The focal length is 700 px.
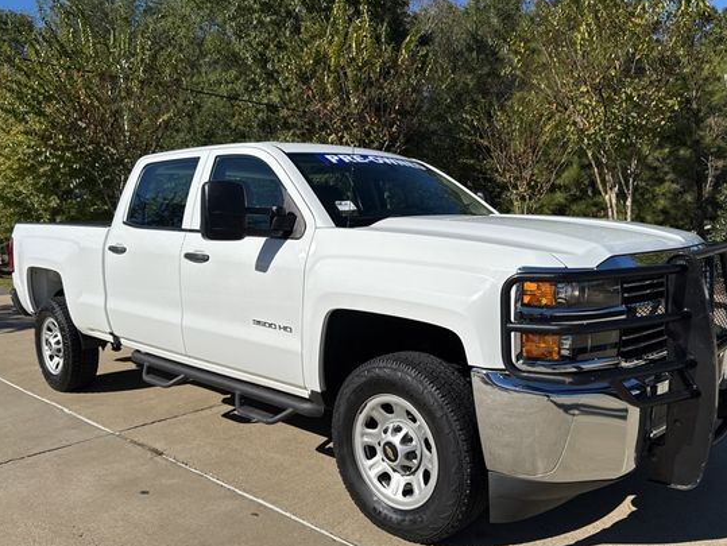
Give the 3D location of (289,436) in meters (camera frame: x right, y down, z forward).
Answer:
(-0.53, 1.18, 5.02)

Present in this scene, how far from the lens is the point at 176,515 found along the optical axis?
3.75 m

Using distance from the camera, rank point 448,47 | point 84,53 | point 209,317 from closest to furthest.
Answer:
point 209,317 < point 84,53 < point 448,47

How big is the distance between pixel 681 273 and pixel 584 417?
0.81m

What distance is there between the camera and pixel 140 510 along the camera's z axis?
151 inches

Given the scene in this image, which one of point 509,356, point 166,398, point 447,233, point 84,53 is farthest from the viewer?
point 84,53

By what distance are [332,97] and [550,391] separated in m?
12.3

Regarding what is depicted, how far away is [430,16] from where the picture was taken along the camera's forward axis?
26.7 metres

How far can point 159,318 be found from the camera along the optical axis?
4876 mm

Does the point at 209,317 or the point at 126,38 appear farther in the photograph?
the point at 126,38

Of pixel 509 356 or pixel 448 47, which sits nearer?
pixel 509 356

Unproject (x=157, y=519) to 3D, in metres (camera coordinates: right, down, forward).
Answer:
(-1.09, 1.31, 3.71)

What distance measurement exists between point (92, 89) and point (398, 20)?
33.2ft

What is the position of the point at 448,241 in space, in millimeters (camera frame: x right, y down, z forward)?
(391, -142, 3180)

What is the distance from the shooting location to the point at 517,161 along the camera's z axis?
17.7 meters

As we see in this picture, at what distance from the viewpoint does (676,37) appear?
1167 cm

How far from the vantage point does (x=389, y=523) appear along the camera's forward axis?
11.2 feet

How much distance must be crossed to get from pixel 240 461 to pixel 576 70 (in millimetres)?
9892

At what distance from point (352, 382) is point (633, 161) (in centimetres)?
1192

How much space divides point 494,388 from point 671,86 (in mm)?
11352

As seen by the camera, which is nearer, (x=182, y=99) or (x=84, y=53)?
(x=84, y=53)

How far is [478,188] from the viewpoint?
22375 mm

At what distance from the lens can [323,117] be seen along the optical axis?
48.2ft
